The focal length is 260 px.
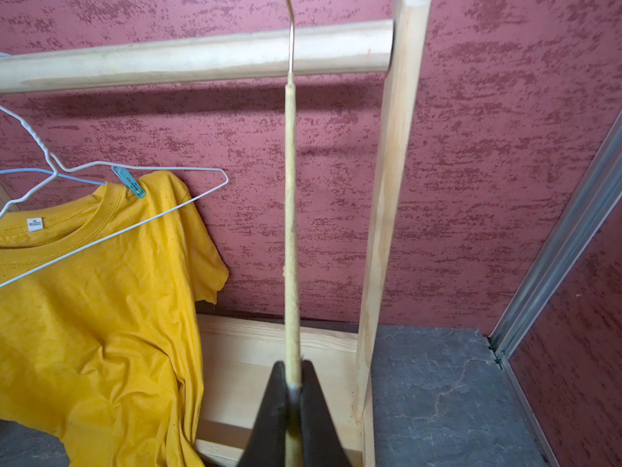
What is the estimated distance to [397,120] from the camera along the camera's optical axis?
19.1 cm

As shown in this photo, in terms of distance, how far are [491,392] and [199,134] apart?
697 millimetres

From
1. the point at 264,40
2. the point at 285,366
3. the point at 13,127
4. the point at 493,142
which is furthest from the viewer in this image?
the point at 13,127

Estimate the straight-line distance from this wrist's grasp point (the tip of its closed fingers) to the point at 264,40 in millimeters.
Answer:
199

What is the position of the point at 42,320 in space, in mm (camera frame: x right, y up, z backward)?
(-388, -117, -348)

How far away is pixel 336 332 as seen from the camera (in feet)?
1.909

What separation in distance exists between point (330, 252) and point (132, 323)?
0.390 metres

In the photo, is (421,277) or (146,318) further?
(421,277)

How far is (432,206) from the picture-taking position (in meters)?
0.457

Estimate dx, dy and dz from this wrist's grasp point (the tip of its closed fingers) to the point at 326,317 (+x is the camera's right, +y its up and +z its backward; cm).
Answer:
(4.2, -14.4, -55.9)

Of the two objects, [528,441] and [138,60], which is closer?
[138,60]

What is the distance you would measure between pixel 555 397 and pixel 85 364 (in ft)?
2.698

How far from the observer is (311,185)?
1.463 feet

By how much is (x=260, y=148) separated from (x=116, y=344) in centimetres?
40.8

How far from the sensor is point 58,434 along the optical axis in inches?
17.57

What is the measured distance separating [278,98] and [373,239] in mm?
242

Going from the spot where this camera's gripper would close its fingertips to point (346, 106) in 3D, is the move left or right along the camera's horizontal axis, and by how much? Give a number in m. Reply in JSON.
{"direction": "right", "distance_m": 0.057}

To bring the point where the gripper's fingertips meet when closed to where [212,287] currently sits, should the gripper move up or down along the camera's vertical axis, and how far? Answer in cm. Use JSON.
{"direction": "down", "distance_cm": 5.4}

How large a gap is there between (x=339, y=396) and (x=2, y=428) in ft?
2.263

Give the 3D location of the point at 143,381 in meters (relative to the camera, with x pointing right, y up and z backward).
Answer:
(-0.319, -0.262, -0.476)

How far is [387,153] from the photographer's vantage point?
0.205 metres

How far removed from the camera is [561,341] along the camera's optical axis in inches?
19.53

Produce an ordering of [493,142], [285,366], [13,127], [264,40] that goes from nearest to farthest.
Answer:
[285,366]
[264,40]
[493,142]
[13,127]

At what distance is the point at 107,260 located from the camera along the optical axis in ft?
1.268

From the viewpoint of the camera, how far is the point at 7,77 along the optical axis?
0.689 feet

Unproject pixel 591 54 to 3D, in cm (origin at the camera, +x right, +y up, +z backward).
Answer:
(32.8, 19.7, -33.2)

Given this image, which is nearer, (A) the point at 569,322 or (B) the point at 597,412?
(B) the point at 597,412
